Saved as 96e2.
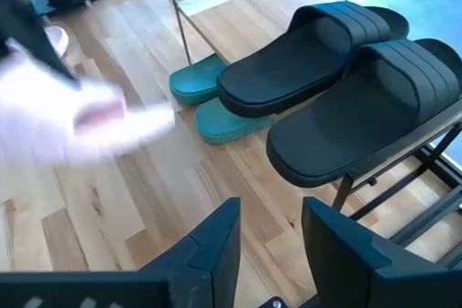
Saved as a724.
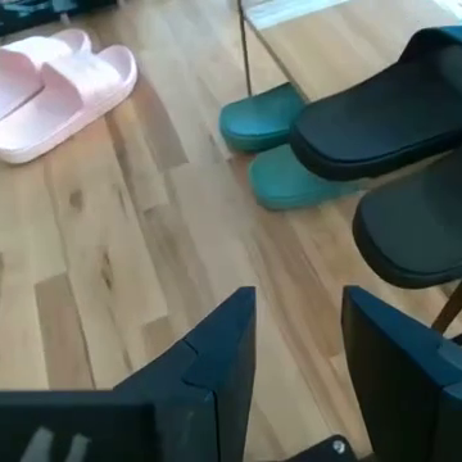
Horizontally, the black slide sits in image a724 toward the right.
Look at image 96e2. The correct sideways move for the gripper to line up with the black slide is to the right.
